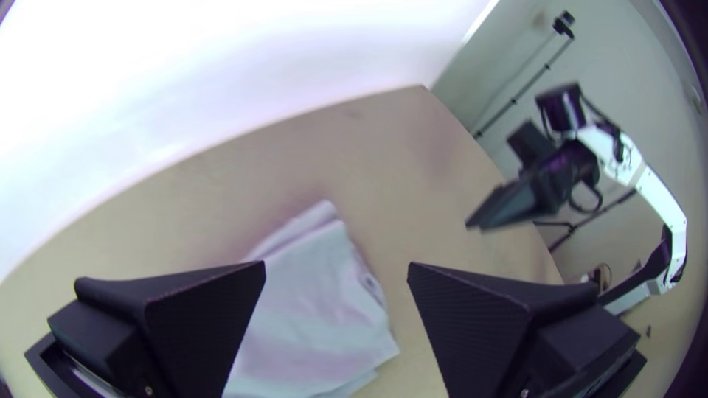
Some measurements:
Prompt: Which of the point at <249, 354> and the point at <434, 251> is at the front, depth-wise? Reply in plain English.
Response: The point at <249, 354> is in front.

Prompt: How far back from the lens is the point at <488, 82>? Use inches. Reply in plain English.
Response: It's 48.3 inches away.

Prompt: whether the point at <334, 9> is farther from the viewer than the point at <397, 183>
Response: No.

